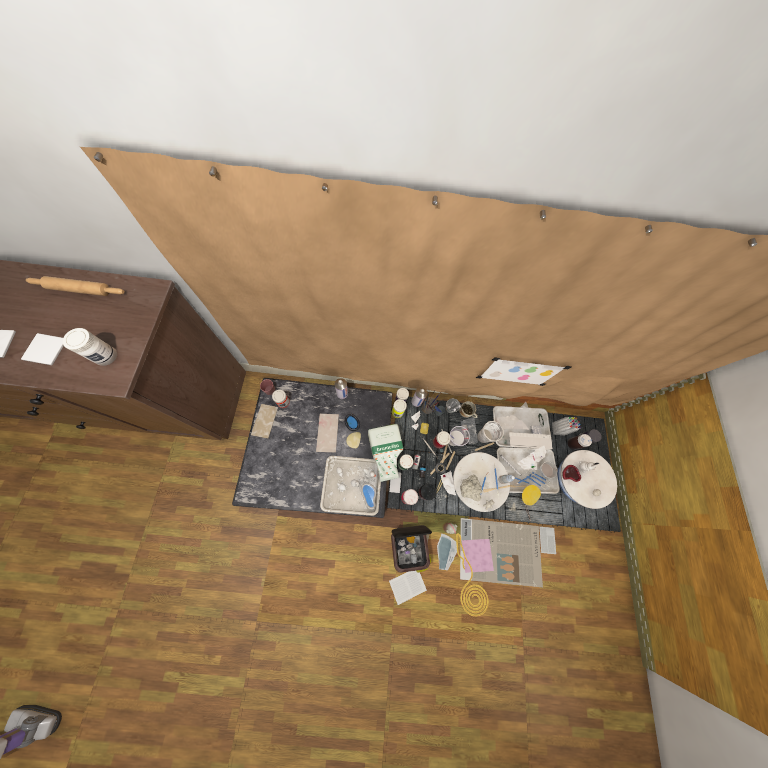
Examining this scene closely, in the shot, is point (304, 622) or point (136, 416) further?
point (304, 622)

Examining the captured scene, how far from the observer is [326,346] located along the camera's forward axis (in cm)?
144.2

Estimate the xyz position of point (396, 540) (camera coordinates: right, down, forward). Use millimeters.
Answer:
(58, 730, 1526)

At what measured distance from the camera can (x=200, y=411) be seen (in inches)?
55.23

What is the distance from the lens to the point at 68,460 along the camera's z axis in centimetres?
162.4

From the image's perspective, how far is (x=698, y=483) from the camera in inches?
52.50

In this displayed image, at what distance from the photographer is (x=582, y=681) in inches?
56.98

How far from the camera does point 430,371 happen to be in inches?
62.60

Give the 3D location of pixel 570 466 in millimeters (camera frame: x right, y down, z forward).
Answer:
(953, 422, 1672)

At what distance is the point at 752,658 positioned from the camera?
1092 mm

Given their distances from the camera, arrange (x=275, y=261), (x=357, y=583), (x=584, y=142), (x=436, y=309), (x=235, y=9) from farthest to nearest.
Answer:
(x=357, y=583) > (x=436, y=309) > (x=275, y=261) > (x=584, y=142) > (x=235, y=9)

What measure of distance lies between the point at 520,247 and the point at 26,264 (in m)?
1.554

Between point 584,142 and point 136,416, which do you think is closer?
point 584,142

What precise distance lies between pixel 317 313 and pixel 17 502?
172.9 cm

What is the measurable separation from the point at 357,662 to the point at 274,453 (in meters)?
0.988

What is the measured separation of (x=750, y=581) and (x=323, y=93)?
188.7 centimetres

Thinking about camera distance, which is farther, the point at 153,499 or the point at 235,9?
the point at 153,499

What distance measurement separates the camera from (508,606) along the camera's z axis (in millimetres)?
1530

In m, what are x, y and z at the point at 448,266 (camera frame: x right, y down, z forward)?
(0.178, -0.324, 0.903)

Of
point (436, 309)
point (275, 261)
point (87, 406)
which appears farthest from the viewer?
point (87, 406)

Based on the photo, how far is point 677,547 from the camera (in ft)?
4.561

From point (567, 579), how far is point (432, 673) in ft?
2.508

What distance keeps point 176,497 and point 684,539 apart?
7.482 ft
